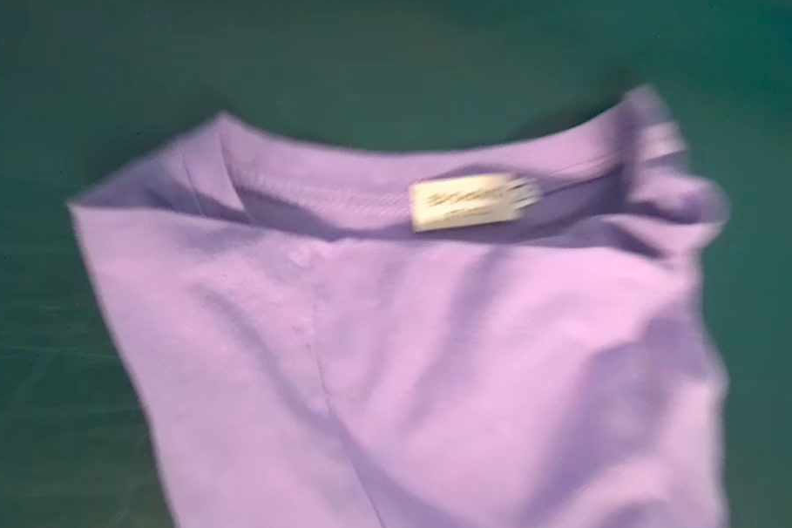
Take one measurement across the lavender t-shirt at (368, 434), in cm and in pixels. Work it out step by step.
True size: about 21.8 cm
Edge pixels: (154, 448), (719, 412)
Size in the image = sqrt((719 - 154)^2 + (448 - 412)^2) = 566 px
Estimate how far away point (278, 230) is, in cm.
18.8
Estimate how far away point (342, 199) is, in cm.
19.6
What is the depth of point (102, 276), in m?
0.17
